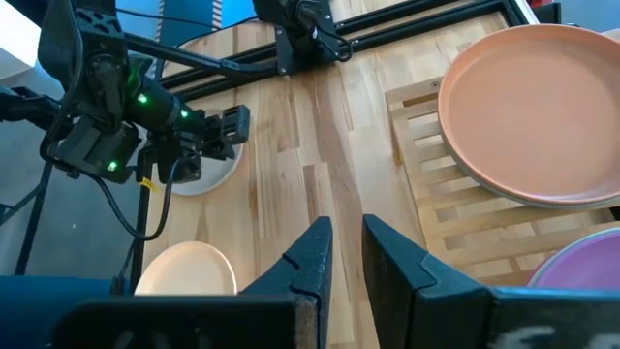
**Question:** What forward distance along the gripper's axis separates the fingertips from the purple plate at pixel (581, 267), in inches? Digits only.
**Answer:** 3.5

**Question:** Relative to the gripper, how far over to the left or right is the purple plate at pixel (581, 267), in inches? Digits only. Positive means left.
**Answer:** -7.1

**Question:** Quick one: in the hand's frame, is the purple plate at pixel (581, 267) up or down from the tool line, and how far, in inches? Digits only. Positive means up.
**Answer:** -3.3

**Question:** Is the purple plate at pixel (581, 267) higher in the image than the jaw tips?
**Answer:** no

